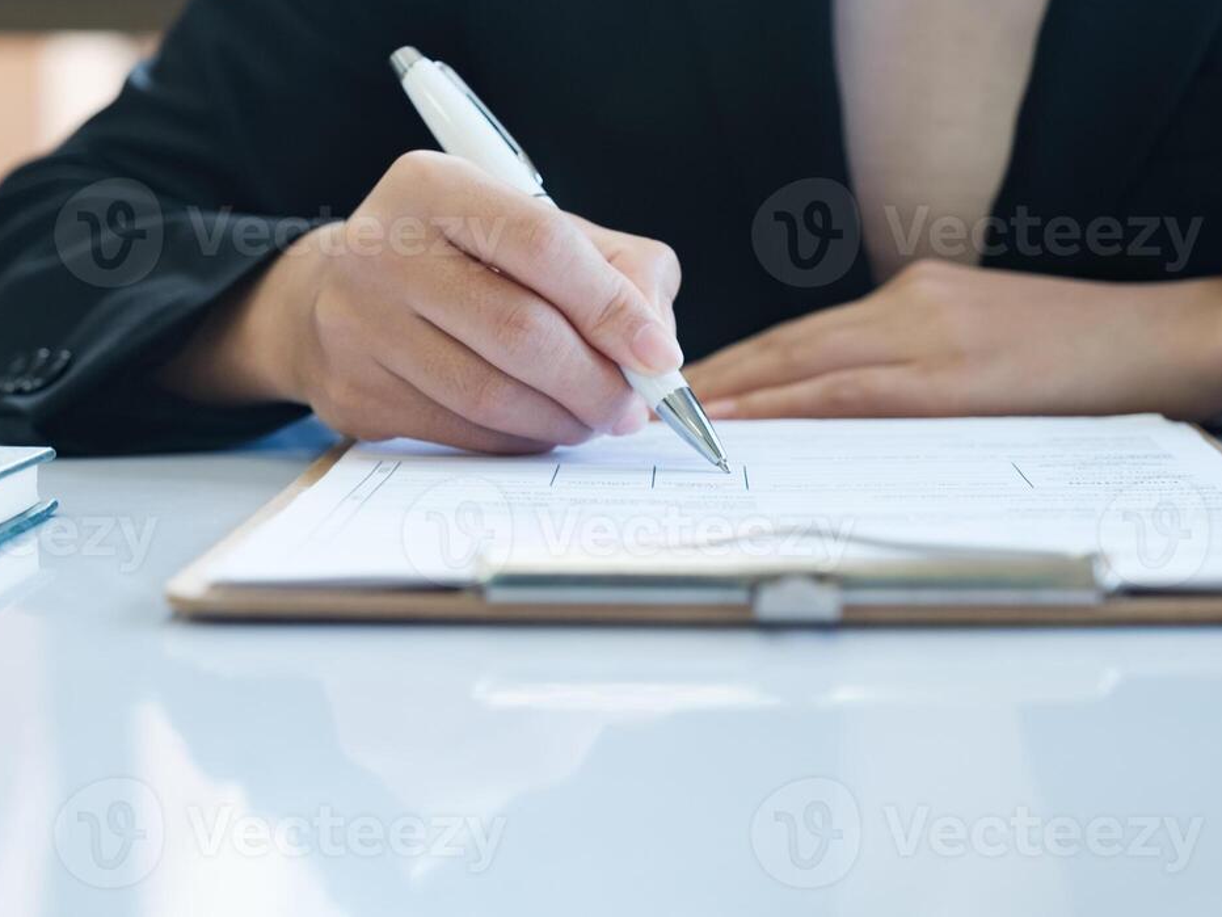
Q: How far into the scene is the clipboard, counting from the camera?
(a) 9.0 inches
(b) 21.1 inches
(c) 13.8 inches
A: c
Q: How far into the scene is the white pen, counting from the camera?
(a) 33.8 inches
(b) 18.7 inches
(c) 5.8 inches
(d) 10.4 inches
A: b
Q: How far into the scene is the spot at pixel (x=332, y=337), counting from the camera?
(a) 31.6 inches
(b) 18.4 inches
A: b
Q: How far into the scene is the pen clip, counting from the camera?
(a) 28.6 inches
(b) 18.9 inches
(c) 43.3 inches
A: b
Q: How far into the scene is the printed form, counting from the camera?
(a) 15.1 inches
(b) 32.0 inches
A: a
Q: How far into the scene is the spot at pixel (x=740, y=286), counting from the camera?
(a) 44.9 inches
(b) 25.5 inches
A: b
